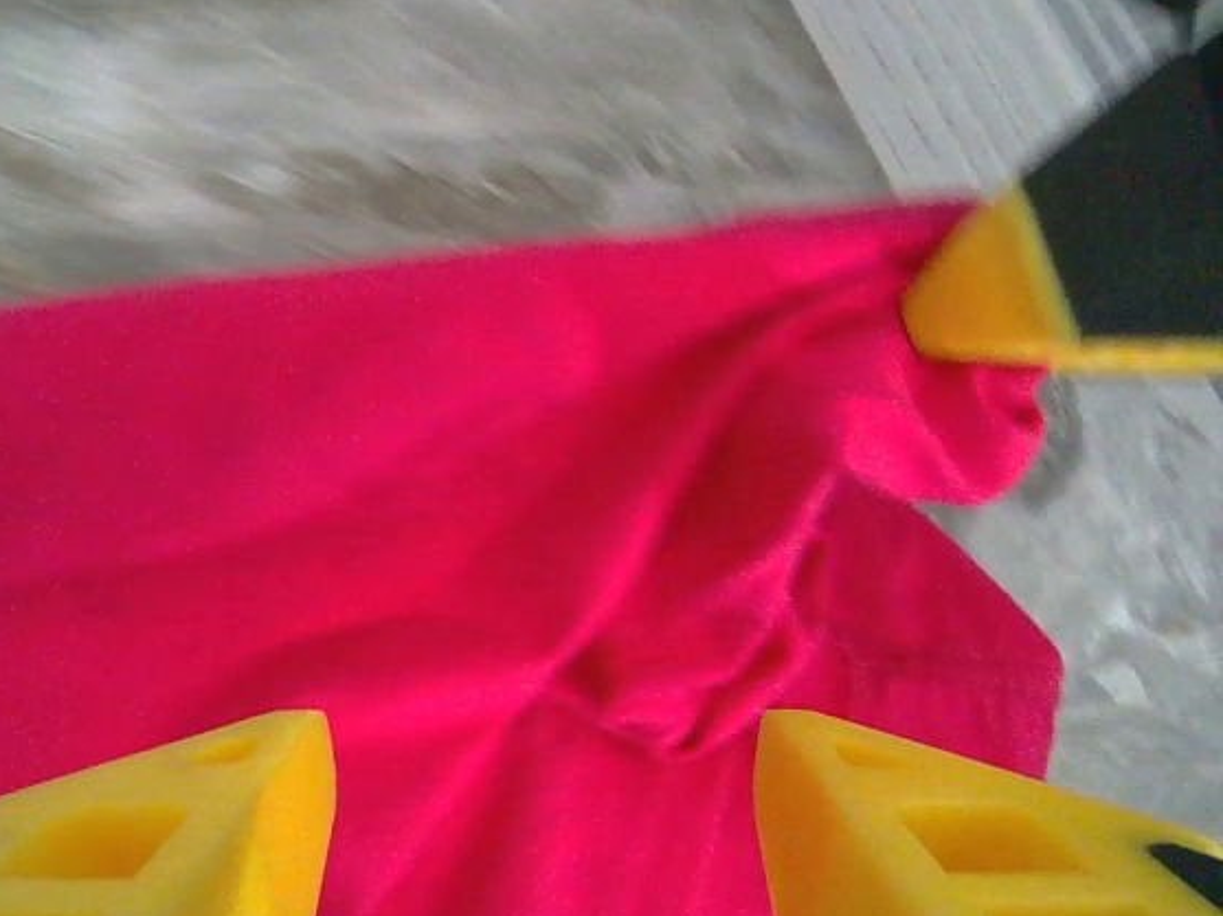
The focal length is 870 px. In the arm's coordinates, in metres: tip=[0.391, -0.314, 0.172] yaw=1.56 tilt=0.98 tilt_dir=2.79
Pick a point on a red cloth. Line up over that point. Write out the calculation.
Red cloth: pixel (543, 512)
Spot straight below the gripper: (284, 810)
Error right in the picture ≈ 0.042 m
Error up in the picture ≈ 0.065 m
Picture right, in the arm's axes = (cos(yaw), sin(yaw)) = (cos(1.56), sin(1.56)) = (0.011, 1.000)
Picture up, in the arm's axes = (-sin(yaw), cos(yaw)) = (-1.000, 0.011)
Move = error right × picture right + error up × picture up = 0.042 × (0.011, 1.000) + 0.065 × (-1.000, 0.011) = (-0.065, 0.043) m
Goal = tip + move = (0.391, -0.314) + (-0.065, 0.043) = (0.326, -0.271) m
Distance to move = √((-0.065)² + 0.043²) = 0.078 m
Lined up before the move (within 0.02 m)? 0.078 ≥ 0.02, so no
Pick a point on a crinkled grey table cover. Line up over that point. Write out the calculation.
Crinkled grey table cover: pixel (73, 99)
Spot straight below the gripper: (284, 810)
Error right in the picture ≈ -0.087 m
Error up in the picture ≈ 0.189 m
Picture right, in the arm's axes = (cos(yaw), sin(yaw)) = (cos(1.56), sin(1.56)) = (0.011, 1.000)
Picture up, in the arm's axes = (-sin(yaw), cos(yaw)) = (-1.000, 0.011)
Move = error right × picture right + error up × picture up = -0.087 × (0.011, 1.000) + 0.189 × (-1.000, 0.011) = (-0.190, -0.085) m
Goal = tip + move = (0.391, -0.314) + (-0.190, -0.085) = (0.201, -0.399) m
Distance to move = √((-0.190)² + (-0.085)²) = 0.208 m
Lined up before the move (within 0.02 m)? 0.208 ≥ 0.02, so no
